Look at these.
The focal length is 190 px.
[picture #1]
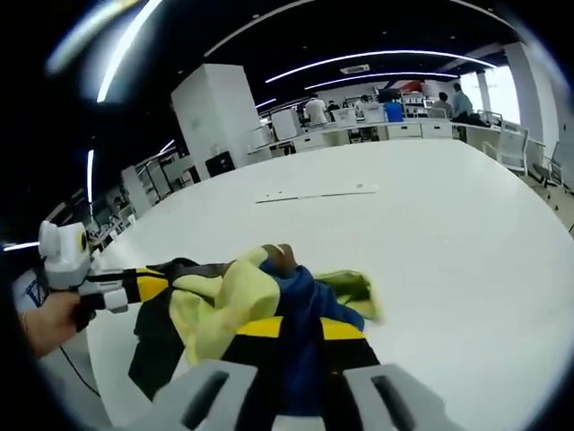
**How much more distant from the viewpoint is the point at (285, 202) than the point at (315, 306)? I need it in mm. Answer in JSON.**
{"answer_mm": 277}

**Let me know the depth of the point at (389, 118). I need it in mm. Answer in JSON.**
{"answer_mm": 1692}

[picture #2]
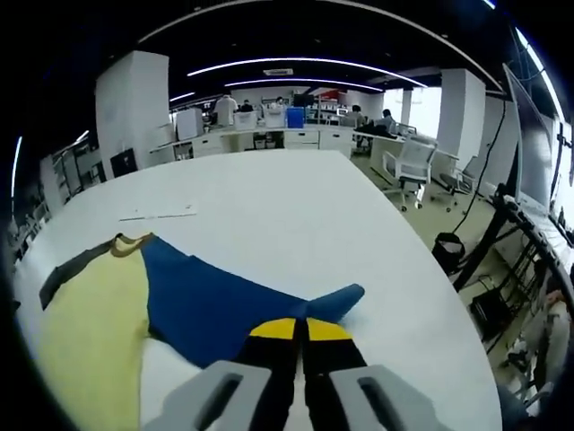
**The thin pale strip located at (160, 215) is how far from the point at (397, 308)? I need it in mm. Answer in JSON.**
{"answer_mm": 503}

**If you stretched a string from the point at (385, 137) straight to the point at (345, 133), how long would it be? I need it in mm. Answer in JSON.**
{"answer_mm": 525}

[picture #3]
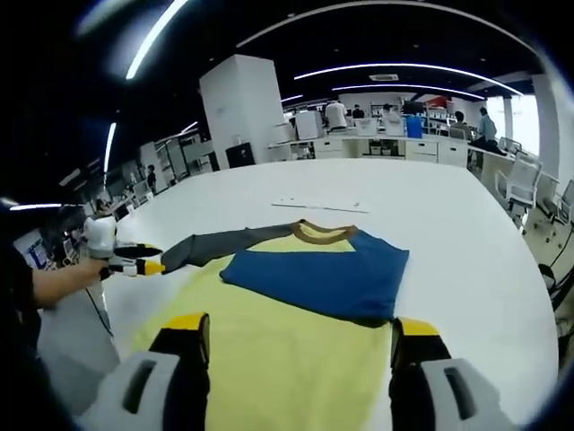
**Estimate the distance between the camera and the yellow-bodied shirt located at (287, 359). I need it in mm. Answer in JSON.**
{"answer_mm": 179}

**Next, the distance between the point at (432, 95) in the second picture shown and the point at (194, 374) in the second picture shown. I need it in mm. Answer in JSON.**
{"answer_mm": 5137}

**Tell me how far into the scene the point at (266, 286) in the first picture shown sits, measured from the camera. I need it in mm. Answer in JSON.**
{"answer_mm": 123}

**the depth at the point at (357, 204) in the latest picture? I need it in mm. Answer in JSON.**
{"answer_mm": 466}

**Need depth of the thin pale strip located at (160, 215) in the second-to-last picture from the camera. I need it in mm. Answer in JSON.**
{"answer_mm": 370}

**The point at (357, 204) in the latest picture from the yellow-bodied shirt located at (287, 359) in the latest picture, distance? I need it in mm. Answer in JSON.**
{"answer_mm": 394}

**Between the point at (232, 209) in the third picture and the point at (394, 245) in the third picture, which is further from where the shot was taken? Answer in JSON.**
{"answer": "point at (232, 209) in the third picture"}

